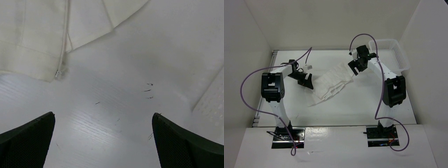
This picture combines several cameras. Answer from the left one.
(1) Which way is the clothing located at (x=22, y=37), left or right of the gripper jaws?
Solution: Left.
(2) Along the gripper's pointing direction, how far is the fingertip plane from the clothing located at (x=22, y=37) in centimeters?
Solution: 10.8 cm.
